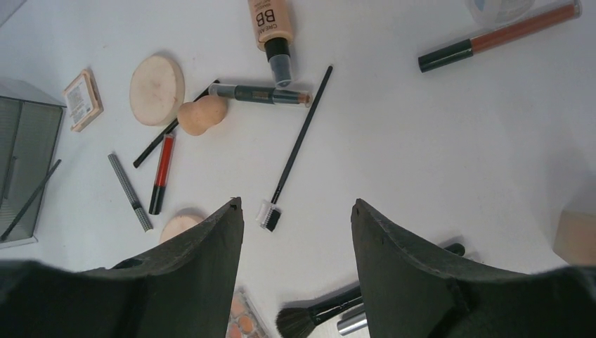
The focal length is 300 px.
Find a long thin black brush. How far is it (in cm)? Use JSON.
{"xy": [270, 214], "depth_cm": 31.6}
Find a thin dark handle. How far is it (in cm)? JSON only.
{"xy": [156, 142], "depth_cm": 39.1}
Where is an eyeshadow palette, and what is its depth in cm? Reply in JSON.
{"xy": [241, 324], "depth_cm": 33.1}
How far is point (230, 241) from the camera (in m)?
0.118
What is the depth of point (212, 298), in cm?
9.6
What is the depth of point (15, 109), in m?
0.431
